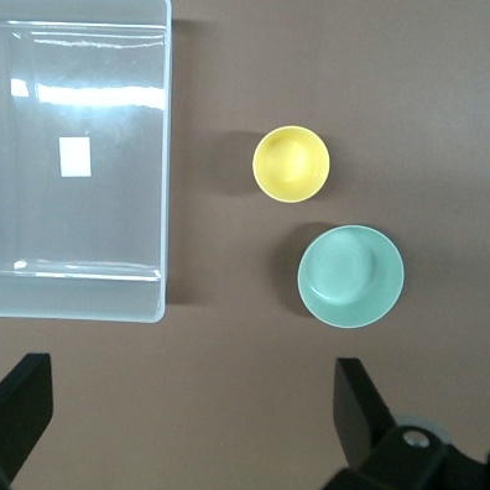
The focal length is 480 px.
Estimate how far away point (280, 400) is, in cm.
60.5
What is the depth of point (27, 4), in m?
0.475
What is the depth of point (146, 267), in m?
0.580
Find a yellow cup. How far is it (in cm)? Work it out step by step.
Location: (290, 157)
Edge pixels: (291, 126), (291, 202)
Size in pixels = 202 − 126 = 76 px
Real size ≈ 8.4 cm
Depth = focal length × real size ÷ size in pixels = 480 × 8.4 ÷ 76 = 53.1 cm
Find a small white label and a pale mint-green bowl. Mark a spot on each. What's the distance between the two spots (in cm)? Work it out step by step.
Small white label: pixel (76, 149), depth ≈ 55.9 cm
Pale mint-green bowl: pixel (350, 272), depth ≈ 58.2 cm
Difference across the image ≈ 35.8 cm
Depth difference = 58.2 − 55.9 = 2.3 cm
Total distance = √(difference across the image² + depth difference²) = √(35.8² + 2.3²) = 35.9 cm
